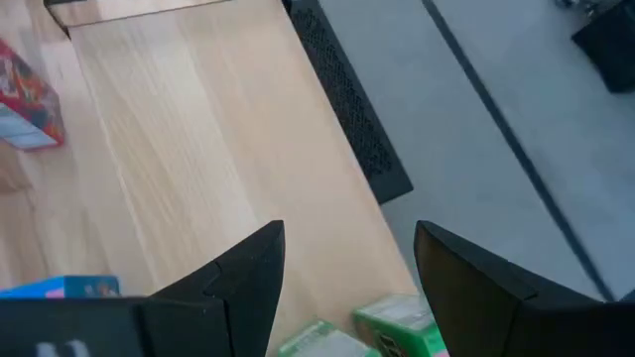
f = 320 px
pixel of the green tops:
(397, 329)
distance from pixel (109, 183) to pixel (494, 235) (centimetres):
152.9
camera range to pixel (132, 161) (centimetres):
25.8
